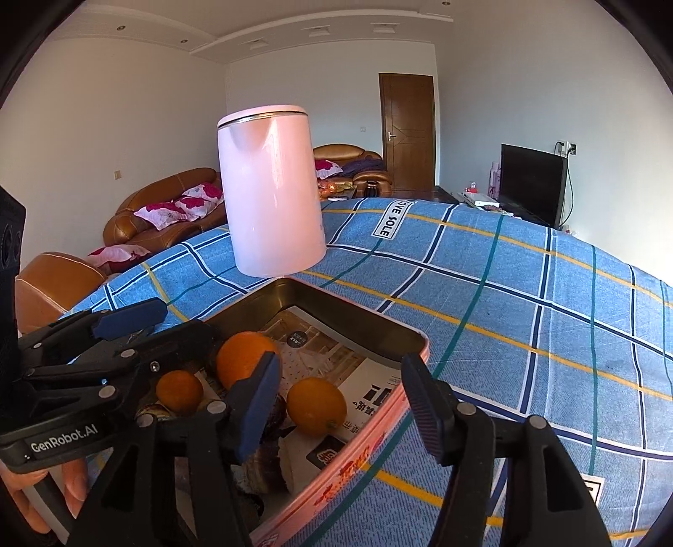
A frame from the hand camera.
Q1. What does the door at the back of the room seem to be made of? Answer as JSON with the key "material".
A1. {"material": "wood"}

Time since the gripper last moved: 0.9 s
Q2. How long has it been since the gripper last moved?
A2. 0.9 s

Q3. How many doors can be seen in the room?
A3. One door

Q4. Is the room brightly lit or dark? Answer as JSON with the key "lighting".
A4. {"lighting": "brightly lit"}

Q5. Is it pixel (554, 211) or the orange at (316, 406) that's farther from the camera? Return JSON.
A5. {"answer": "pixel (554, 211)"}

